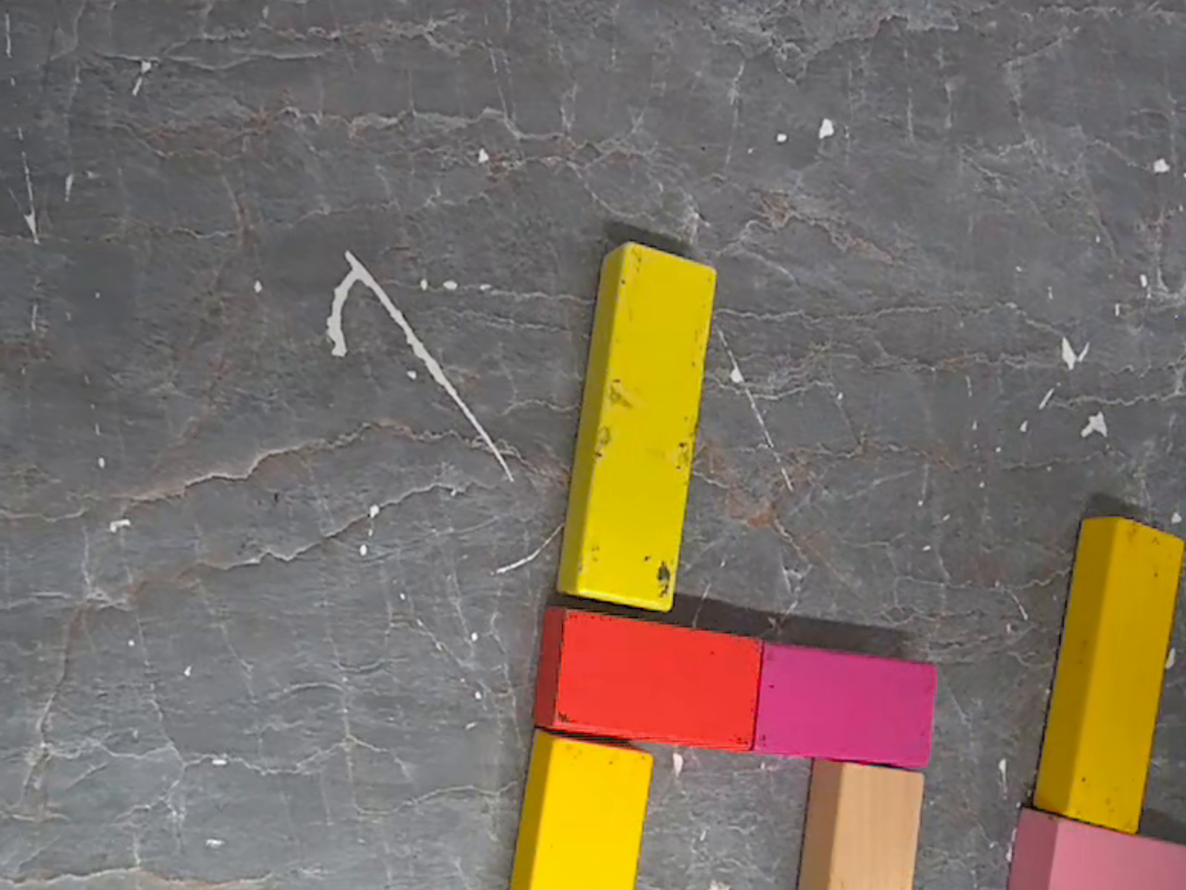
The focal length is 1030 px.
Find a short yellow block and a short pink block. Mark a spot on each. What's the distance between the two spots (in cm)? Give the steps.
Short yellow block: at (1121, 602), depth ≈ 32.2 cm
Short pink block: at (1090, 875), depth ≈ 31.5 cm
Difference across the image ≈ 8.0 cm
Depth difference = 32.2 − 31.5 = 0.7 cm
Distance = √(difference across the image² + depth difference²) = √(8.0² + 0.7²) = 8.0 cm
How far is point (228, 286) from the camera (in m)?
0.25
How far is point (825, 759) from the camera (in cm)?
29.7
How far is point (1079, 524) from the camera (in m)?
0.34
